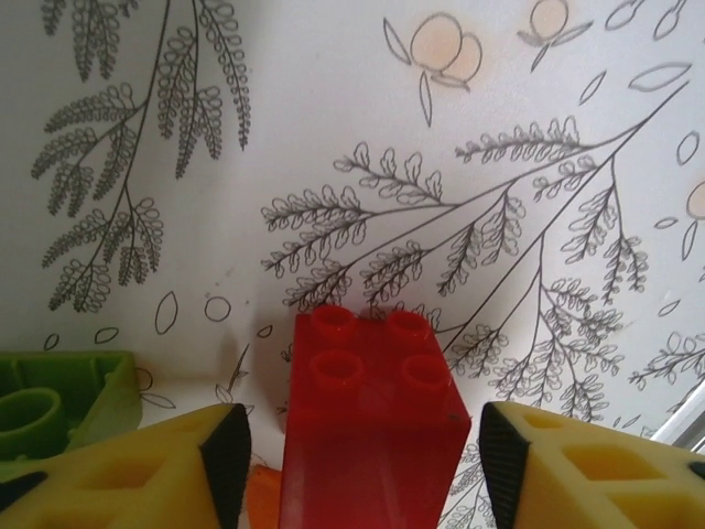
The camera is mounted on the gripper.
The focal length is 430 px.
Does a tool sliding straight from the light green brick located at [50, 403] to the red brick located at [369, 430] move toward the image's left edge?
no
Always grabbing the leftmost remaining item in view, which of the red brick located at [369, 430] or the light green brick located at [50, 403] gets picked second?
the red brick
